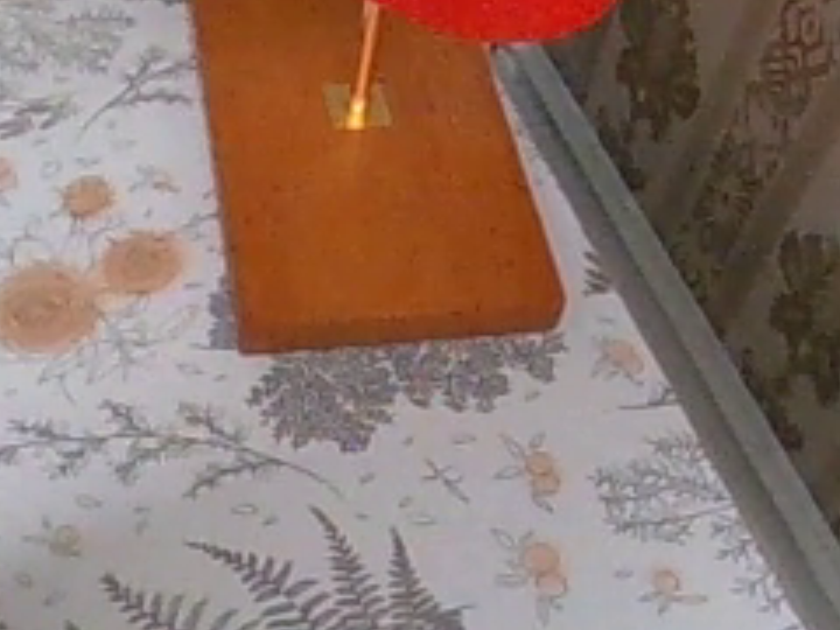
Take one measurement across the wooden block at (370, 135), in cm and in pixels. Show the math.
Physical span: about 11.8 cm
Endpoints: (214, 157), (506, 117)
Apparent span = sqrt((506 - 214)^2 + (157 - 117)^2) = 295 px
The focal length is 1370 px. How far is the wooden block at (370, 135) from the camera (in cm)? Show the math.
Depth = focal length * physical span / apparent span = 1370 * 11.8 / 295 = 54.8 cm
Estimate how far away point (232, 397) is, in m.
0.482
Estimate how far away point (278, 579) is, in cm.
44.3
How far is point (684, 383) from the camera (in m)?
0.539
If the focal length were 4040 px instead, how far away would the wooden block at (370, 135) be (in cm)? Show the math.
Depth = focal length * physical span / apparent span = 4040 * 11.8 / 295 = 161.6 cm
